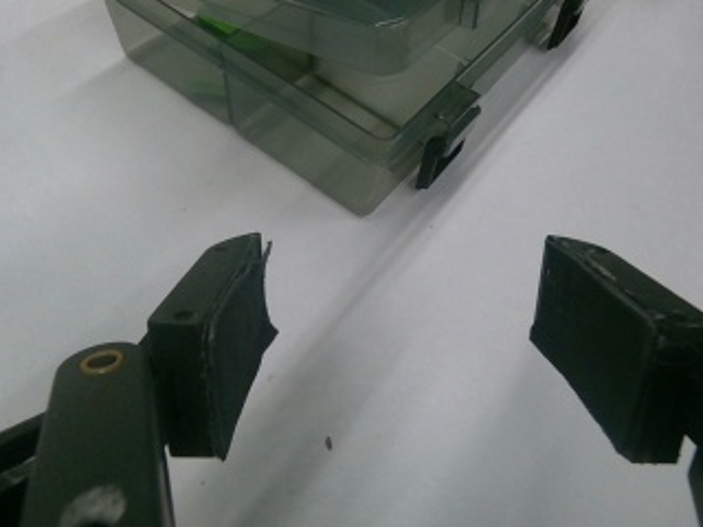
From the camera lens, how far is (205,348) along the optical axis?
0.070 m

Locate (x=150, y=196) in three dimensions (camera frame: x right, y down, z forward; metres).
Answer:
(-0.070, -0.023, 0.166)

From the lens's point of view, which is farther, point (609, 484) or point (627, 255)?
point (627, 255)

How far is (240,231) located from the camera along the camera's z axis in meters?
0.164

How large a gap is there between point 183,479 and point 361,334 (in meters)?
0.064

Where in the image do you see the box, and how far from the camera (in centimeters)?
(328, 75), 19.9 centimeters

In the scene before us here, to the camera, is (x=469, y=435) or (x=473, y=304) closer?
(x=469, y=435)

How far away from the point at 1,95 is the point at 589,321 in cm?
21.3

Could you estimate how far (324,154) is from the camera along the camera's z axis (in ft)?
0.510

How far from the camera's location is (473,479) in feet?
0.437

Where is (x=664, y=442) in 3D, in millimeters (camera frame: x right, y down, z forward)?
(49, 28, 73)

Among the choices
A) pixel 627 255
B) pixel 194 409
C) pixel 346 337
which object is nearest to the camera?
pixel 194 409

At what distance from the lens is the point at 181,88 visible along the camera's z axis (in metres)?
0.186

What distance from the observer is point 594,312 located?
0.082 meters

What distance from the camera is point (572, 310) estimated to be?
3.46 inches

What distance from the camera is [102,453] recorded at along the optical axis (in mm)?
53

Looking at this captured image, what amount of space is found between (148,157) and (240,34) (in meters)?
0.056

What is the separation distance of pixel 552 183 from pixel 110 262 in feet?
0.541
